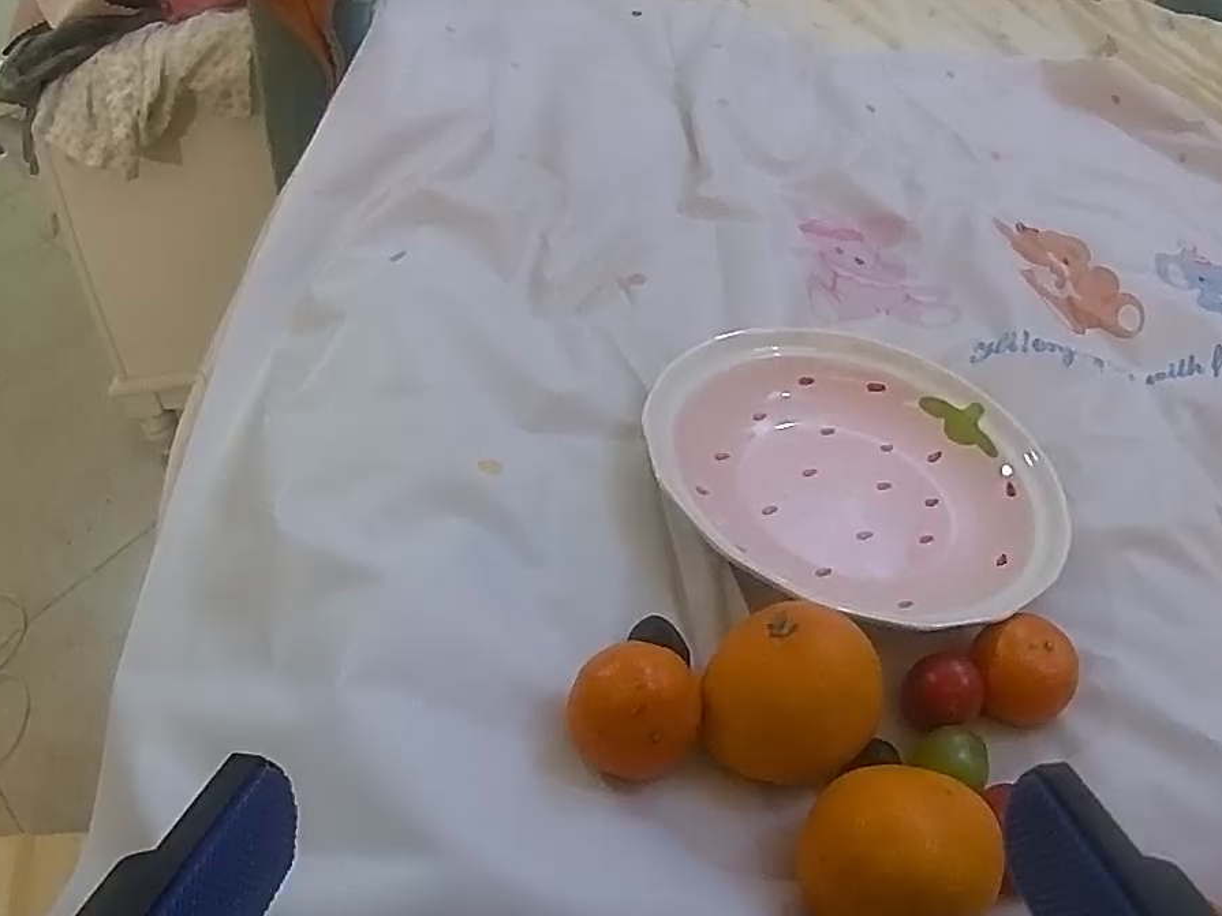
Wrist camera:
Query: If a tool must reach the red tomato at (941, 694) from the side facing the small orange at (638, 699), is that right or left, from the camera's view?
Result: left
Query: Should a rope on the red tomato at (941, 694) be pulled rightwards to centre it in the frame?
Result: no
Query: If the gripper is at the image centre, which way, left or right, must it move in the image to reach the big orange at (796, 675)?
Result: right
